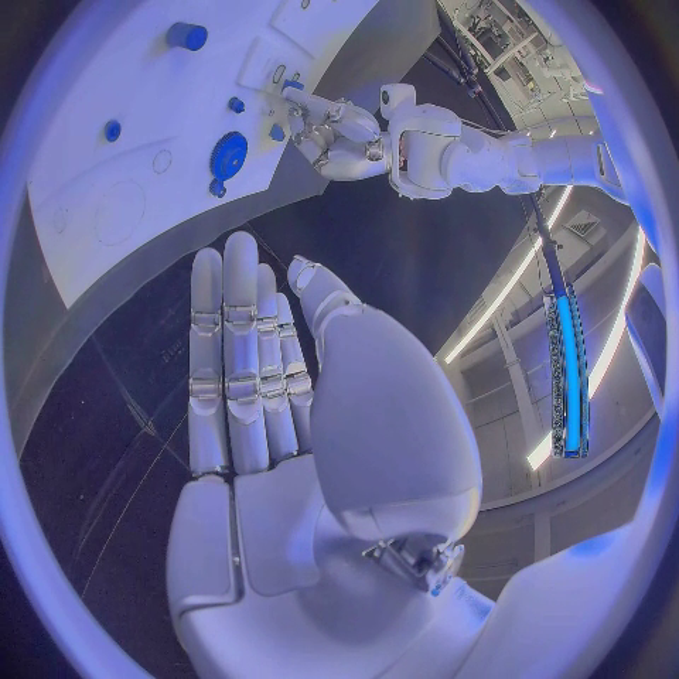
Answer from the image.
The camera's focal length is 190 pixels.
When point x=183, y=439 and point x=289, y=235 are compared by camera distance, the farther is point x=289, y=235.
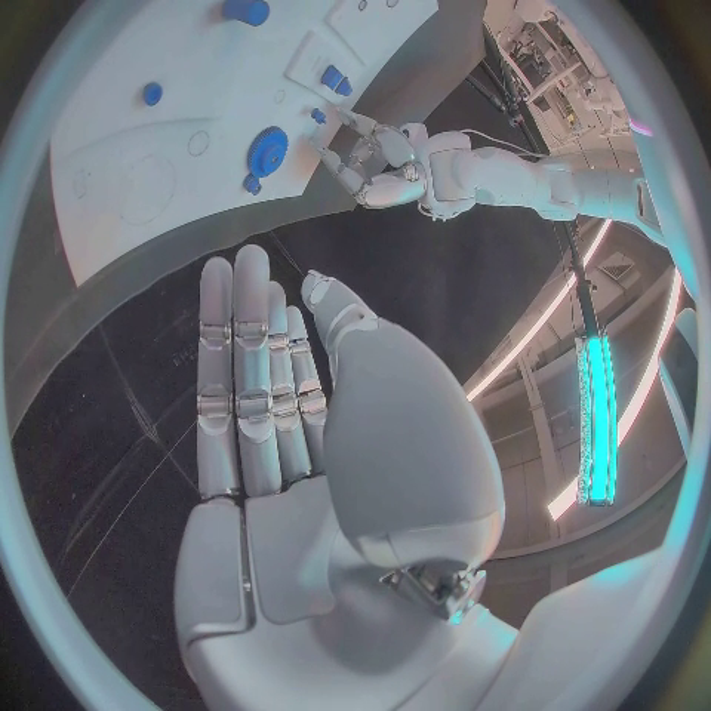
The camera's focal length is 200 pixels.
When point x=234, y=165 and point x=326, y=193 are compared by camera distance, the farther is point x=326, y=193.
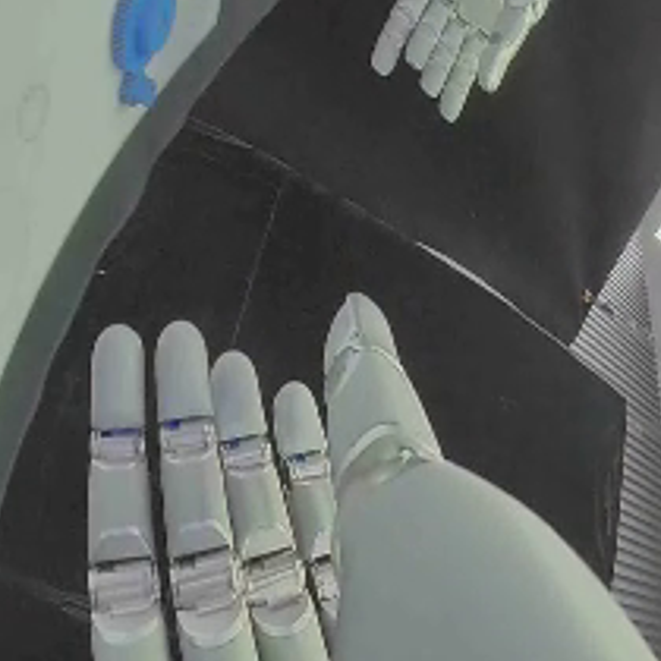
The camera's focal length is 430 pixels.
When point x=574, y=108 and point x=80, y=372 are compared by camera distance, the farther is point x=574, y=108.
